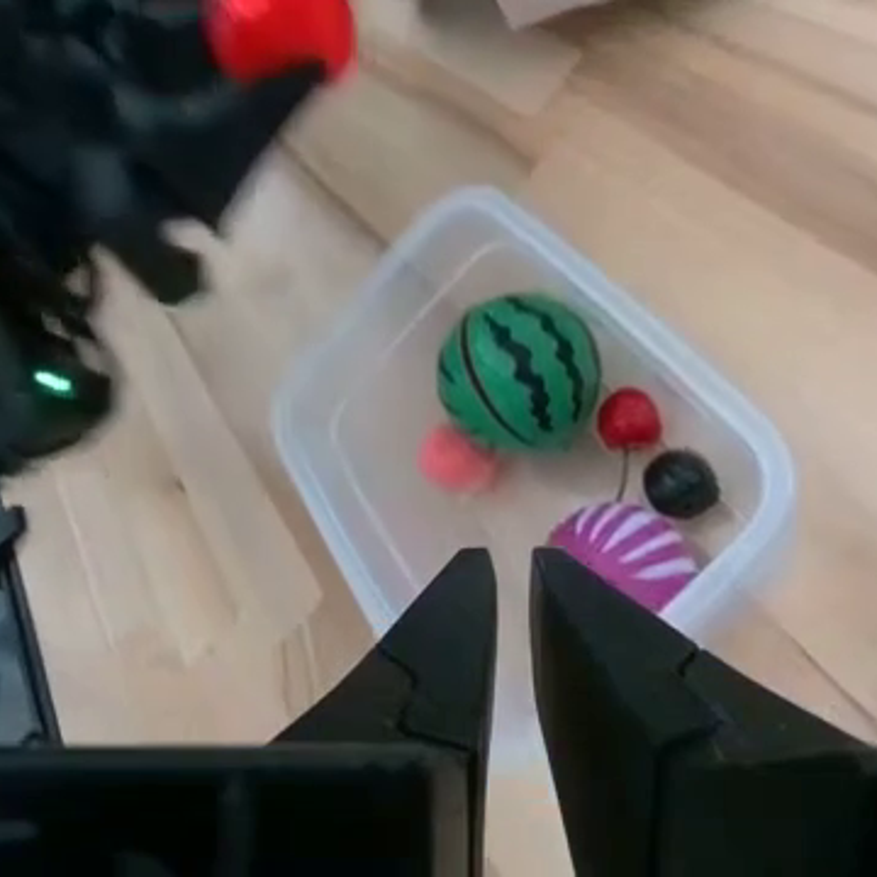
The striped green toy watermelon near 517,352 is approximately 5.7 centimetres in width.
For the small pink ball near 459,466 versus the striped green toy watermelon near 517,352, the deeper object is the small pink ball.
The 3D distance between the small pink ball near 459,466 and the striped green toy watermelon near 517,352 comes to 6.7 centimetres.
